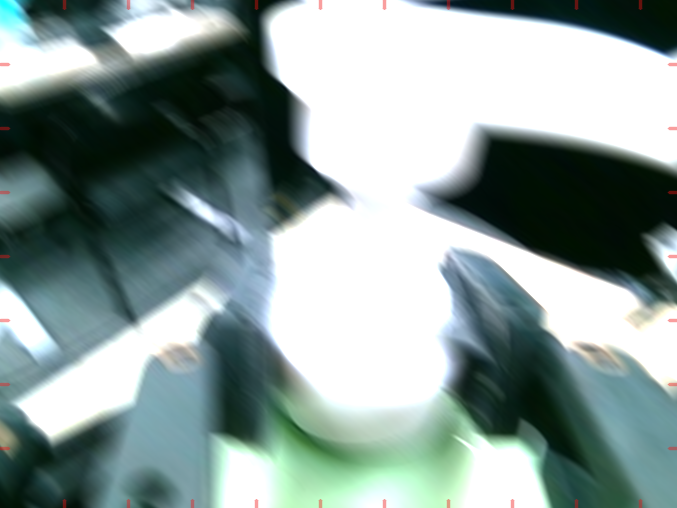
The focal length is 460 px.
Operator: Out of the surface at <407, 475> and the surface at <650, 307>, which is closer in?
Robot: surface at <407, 475>
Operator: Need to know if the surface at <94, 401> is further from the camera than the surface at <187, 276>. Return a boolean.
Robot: false
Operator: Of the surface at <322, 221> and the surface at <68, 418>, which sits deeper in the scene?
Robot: surface at <322, 221>
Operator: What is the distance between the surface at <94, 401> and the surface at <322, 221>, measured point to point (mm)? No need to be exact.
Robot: 381
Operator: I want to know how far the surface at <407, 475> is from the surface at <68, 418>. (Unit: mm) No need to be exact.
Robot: 457
